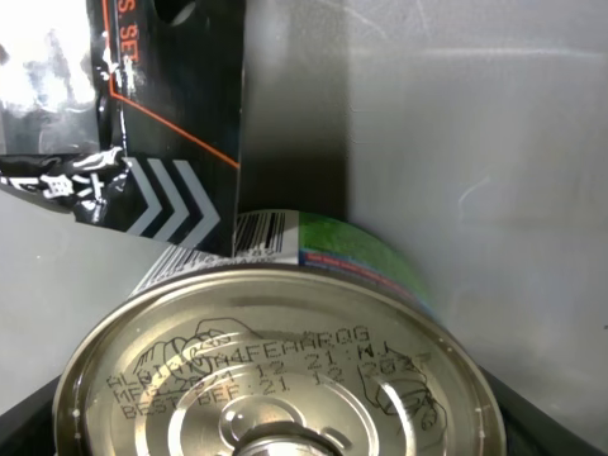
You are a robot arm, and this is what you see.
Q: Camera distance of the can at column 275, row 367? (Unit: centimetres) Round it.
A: 7 centimetres
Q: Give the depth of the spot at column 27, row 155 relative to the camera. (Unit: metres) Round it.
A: 0.07 metres
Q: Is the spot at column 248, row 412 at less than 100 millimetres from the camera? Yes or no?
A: yes
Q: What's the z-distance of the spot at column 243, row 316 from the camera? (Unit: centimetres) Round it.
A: 7 centimetres
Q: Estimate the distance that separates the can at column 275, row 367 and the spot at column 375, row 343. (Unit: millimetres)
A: 17 millimetres
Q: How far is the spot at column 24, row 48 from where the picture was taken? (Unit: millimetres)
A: 71 millimetres
